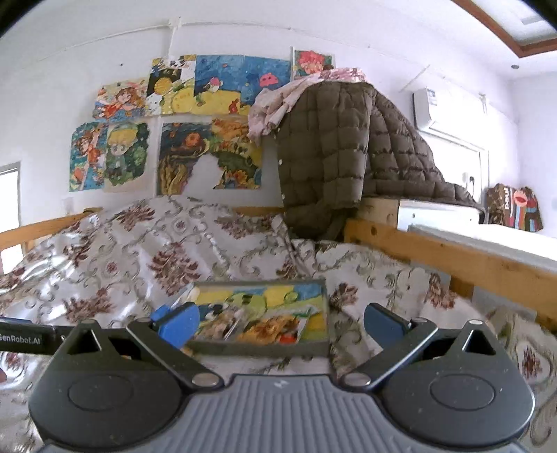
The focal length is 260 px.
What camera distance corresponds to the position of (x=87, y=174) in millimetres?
1064

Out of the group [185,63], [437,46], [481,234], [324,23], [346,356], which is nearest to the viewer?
[346,356]

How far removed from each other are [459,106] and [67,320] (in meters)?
2.19

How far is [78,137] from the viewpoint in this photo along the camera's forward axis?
3.312ft

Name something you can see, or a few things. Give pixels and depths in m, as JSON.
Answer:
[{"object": "wooden-framed bed", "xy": [453, 254], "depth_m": 0.393}]

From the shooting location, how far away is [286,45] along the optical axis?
1.16m

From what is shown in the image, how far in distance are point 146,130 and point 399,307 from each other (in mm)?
1329

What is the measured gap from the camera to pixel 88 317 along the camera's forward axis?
1.472 feet

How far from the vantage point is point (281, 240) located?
0.91 metres

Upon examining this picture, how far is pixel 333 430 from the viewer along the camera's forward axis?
38mm

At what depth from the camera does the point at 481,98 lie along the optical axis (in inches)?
59.35

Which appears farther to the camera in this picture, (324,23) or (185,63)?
(324,23)

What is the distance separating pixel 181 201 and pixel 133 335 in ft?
3.18

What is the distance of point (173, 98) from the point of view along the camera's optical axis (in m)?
1.09

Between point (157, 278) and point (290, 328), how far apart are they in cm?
43.4

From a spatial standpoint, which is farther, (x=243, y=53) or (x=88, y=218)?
(x=243, y=53)

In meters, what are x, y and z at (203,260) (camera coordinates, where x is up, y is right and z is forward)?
(-0.055, -0.233, 0.745)

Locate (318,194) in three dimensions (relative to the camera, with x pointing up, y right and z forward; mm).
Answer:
(172, 131, 911)
